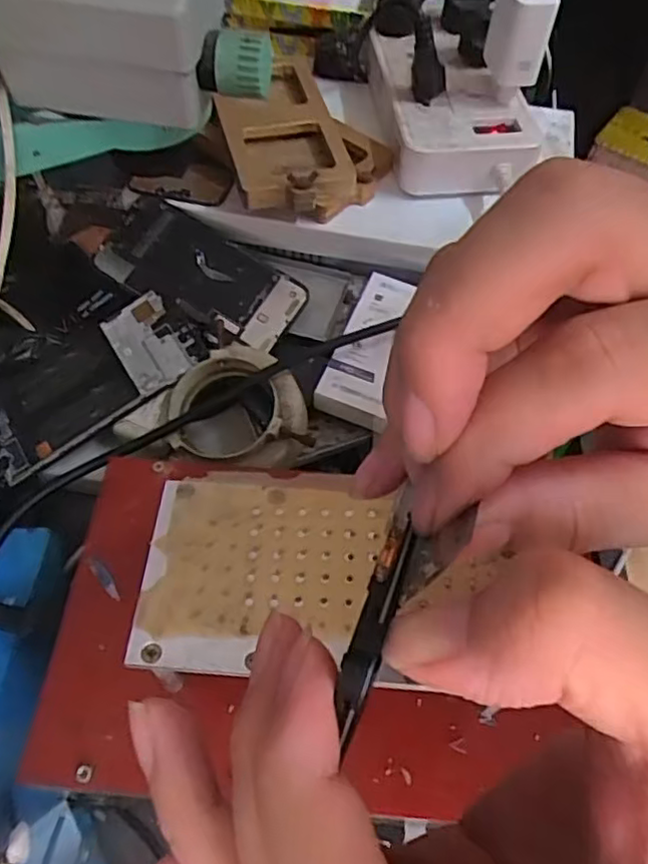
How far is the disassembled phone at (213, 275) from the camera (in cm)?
46.8
